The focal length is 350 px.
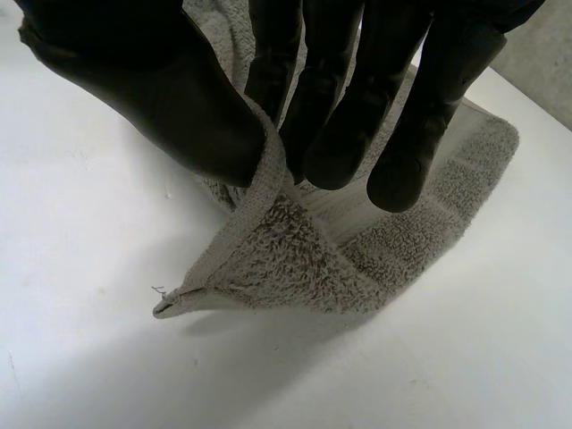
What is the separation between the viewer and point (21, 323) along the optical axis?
198 millimetres

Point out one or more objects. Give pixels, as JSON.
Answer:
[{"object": "towel", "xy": [357, 260]}]

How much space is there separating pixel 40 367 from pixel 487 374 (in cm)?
29.2

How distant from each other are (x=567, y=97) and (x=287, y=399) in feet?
2.01

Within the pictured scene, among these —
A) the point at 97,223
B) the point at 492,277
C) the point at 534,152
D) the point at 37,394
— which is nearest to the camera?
the point at 37,394

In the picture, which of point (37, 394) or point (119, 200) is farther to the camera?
point (119, 200)

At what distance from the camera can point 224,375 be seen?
0.21 metres

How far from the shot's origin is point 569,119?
53.8cm

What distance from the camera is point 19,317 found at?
200 millimetres

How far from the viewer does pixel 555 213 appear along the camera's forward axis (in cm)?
39.2

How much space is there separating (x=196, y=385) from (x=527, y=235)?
1.128ft

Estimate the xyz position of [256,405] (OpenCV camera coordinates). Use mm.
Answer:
(-16, 112, 203)

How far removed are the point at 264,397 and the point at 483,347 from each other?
6.93 inches

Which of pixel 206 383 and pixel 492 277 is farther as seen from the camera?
pixel 492 277

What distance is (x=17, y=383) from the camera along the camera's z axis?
7.23 inches

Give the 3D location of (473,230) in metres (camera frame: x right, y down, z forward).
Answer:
(0.183, 0.018, 0.336)

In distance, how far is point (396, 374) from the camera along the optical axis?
0.24m

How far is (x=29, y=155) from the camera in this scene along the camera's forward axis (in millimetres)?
259
